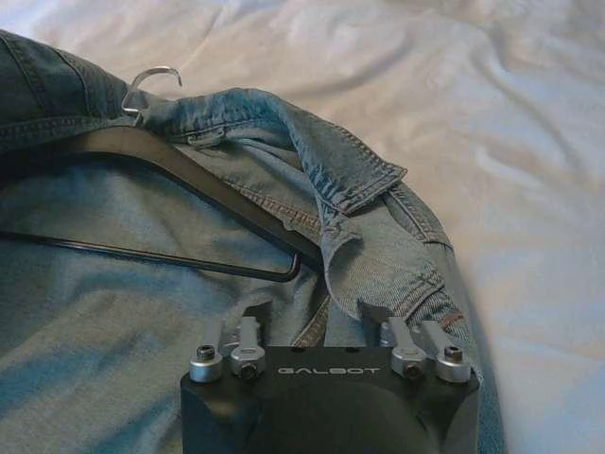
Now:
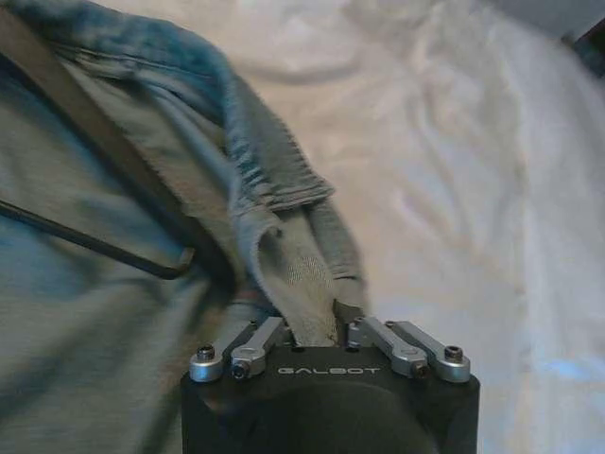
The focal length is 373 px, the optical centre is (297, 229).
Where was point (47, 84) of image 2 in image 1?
[173, 168]
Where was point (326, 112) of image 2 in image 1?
[389, 100]
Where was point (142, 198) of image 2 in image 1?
[253, 227]
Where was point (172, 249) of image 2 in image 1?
[286, 258]
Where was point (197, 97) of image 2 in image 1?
[272, 136]
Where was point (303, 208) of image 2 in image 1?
[380, 197]
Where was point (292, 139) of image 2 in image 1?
[356, 141]
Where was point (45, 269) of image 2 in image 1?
[205, 293]
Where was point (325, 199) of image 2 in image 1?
[399, 181]
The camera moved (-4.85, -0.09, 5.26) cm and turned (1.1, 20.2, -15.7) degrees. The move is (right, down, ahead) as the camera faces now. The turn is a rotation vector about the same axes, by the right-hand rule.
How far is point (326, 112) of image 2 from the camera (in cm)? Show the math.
In image 1: (389, 100)
Lens distortion: small
With the camera's turn undone = (389, 100) rotated by (-1.1, -20.2, 15.7) degrees = (286, 123)
Disparity in x = 286 − 326 = -40 px
Pixels from centre = 286 − 297 = -11 px
Depth = (focal length × move right − pixels from centre × move ahead) ÷ disparity = (373 × (-4.85) − (-11) × 5.26) ÷ (-40) = (-1809.05 − (-57.86)) ÷ (-40) = -1751.19 ÷ (-40) = 43.8 cm
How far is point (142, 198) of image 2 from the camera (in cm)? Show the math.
In image 1: (253, 227)
Lens distortion: small
With the camera's turn undone = (253, 227) rotated by (-1.1, -20.2, 15.7) degrees = (111, 202)
Disparity in x = 111 − 142 = -31 px
Pixels from centre = 111 − 297 = -186 px
Depth = (focal length × move right − pixels from centre × move ahead) ÷ disparity = (373 × (-4.85) − (-186) × 5.26) ÷ (-31) = (-1809.05 − (-978.36)) ÷ (-31) = -830.69 ÷ (-31) = 26.8 cm
